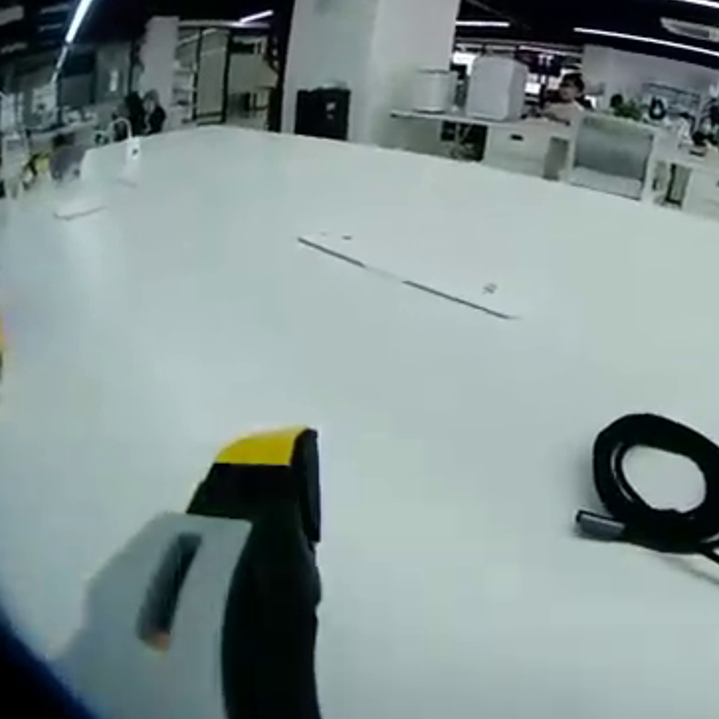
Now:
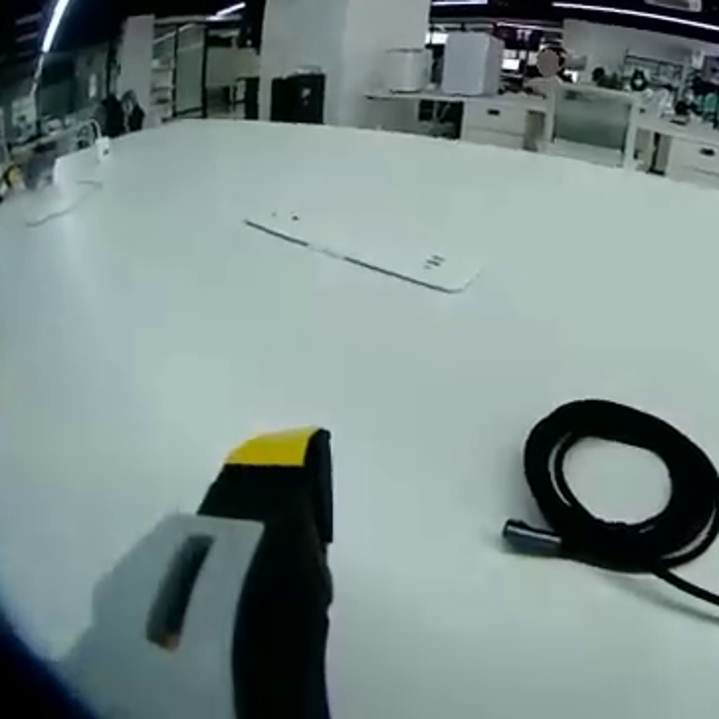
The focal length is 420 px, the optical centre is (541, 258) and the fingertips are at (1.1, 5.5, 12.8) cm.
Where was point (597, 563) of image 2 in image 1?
[650, 545]
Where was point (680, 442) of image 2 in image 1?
[714, 450]
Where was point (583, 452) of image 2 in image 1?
[636, 457]
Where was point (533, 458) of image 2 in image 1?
[599, 460]
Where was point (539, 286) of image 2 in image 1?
[586, 314]
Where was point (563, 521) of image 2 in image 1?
[622, 511]
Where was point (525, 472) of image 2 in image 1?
[593, 471]
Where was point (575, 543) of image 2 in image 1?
[632, 529]
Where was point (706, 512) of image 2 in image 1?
out of view
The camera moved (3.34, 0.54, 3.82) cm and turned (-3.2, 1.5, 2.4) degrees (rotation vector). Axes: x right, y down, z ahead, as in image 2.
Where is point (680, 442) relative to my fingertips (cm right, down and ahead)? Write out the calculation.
Same point in image 1: (714, 450)
Lens distortion: too large to triangulate
Estimated depth ≈ 19.4 cm
Right of the camera ≈ 7.2 cm
Down from the camera ≈ 9.5 cm
Offset = (right, down, depth) - fingertips = (7.2, 9.5, 19.4) - (1.1, 5.5, 12.8) = (6.1, 4.0, 6.6) cm
Between the fingers? no
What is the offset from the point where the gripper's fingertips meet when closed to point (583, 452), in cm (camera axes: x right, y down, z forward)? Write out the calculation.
Same point in image 1: (636, 457)
Lens distortion: too large to triangulate
Estimated depth ≈ 19.8 cm
Right of the camera ≈ 2.1 cm
Down from the camera ≈ 9.9 cm
Offset = (right, down, depth) - fingertips = (2.1, 9.9, 19.8) - (1.1, 5.5, 12.8) = (1.0, 4.4, 7.0) cm
Between the fingers? no
